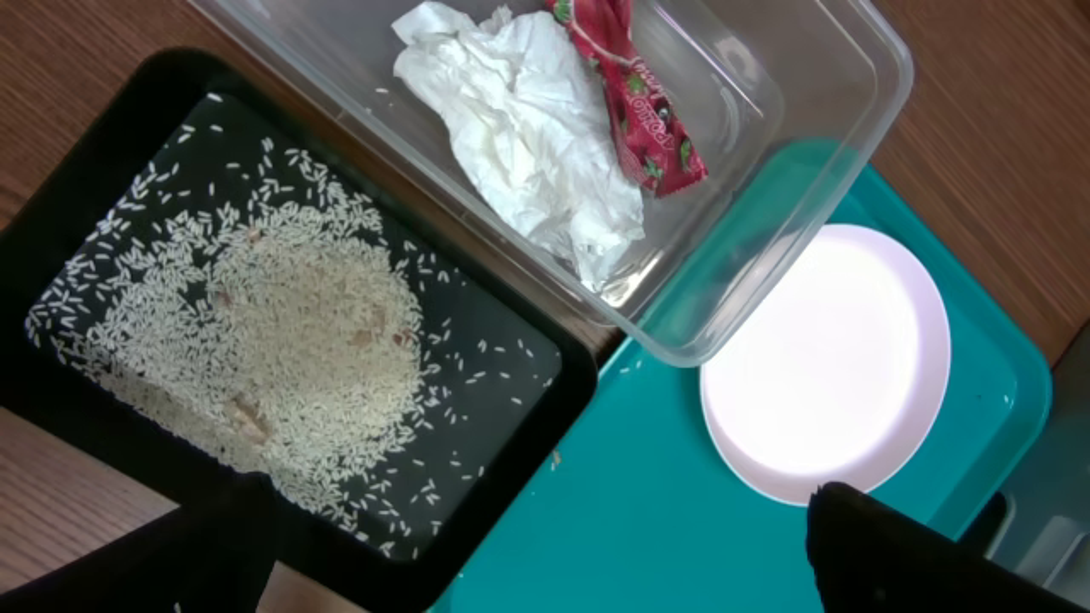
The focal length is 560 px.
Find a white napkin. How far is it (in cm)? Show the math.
Location: (498, 74)
Edges: (468, 174), (598, 83)
Apparent span = √((598 - 468)² + (174 - 83)²) = 159 px
Real span ≈ 8.6 cm
Distance from the camera = focal length · real span / apparent span = 560 · 8.6 / 159 = 30.3 cm
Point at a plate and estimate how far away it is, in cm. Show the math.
Location: (823, 382)
Edges: (745, 482), (927, 273)
Apparent span = √((927 - 745)² + (482 - 273)²) = 277 px
Real span ≈ 18.7 cm
Distance from the camera = focal length · real span / apparent span = 560 · 18.7 / 277 = 37.8 cm
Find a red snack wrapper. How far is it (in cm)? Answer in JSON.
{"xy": [665, 167], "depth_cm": 28.8}
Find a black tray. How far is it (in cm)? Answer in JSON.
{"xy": [399, 584], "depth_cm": 33.0}
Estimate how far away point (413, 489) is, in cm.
33.4
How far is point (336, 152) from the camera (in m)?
0.302
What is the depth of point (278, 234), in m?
0.301
